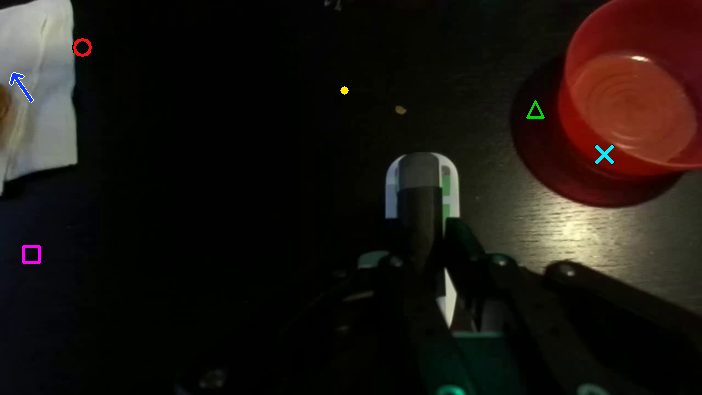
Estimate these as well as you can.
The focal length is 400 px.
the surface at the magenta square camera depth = 12 inches
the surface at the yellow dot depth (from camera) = 12 inches
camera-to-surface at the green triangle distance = 11 inches
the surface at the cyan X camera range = 10 inches
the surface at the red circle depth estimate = 14 inches
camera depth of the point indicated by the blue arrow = 13 inches
